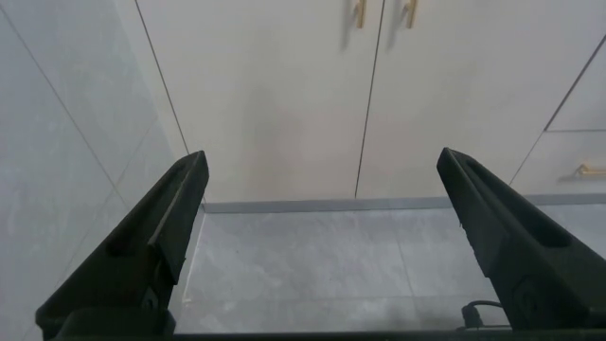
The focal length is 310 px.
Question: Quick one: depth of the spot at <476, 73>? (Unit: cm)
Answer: 58.5cm.

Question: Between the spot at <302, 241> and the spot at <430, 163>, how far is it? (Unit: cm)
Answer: 38.9cm.

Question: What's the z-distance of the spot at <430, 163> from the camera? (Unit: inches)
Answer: 29.4in.

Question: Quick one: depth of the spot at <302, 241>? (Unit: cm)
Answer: 86.7cm.

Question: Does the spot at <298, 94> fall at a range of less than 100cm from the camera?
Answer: Yes.

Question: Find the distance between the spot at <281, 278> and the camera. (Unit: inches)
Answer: 31.1in.

